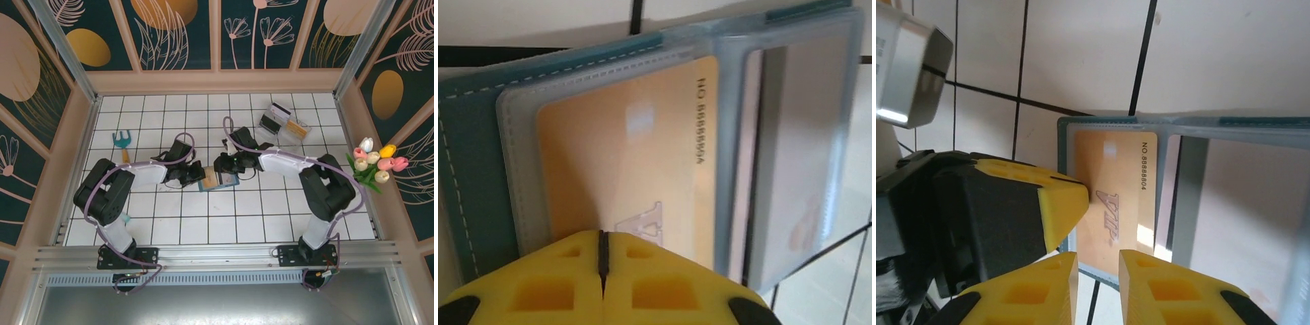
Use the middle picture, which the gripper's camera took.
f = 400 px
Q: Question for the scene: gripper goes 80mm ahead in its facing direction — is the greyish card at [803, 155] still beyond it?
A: no
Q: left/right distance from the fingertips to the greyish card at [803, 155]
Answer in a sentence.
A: The left/right displacement of the greyish card at [803, 155] relative to the tool tip is 2.9in right.
